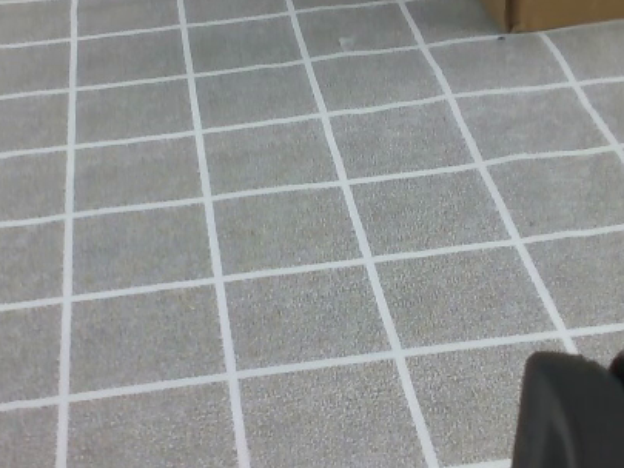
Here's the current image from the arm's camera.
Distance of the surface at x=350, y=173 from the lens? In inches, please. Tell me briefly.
Depth: 13.1 inches.
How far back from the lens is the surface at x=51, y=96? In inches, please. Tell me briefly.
That's 14.8 inches.
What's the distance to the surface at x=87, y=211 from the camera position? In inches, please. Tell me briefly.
12.7 inches from the camera.
